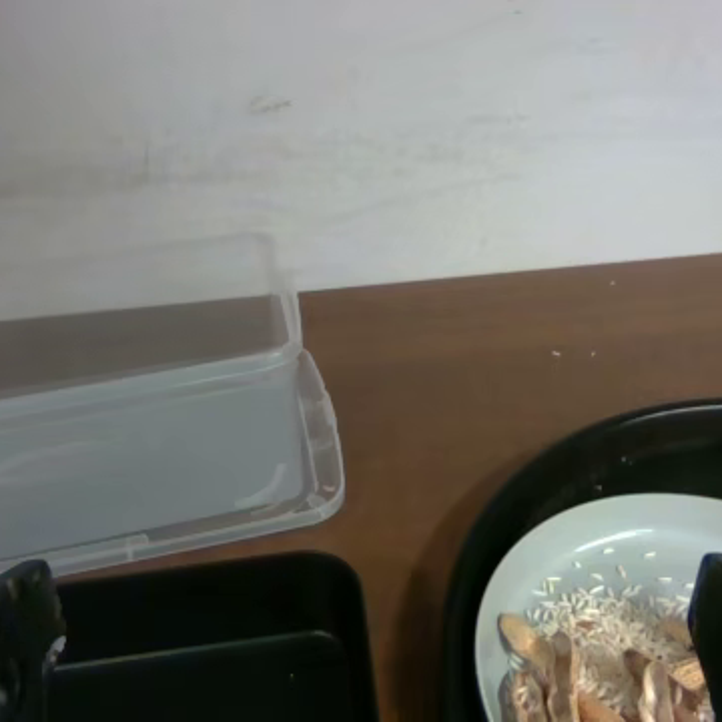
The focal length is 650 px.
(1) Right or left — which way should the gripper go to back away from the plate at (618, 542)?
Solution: left
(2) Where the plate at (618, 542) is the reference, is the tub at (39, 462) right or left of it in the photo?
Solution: left
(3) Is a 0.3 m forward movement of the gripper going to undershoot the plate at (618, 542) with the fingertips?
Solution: nope
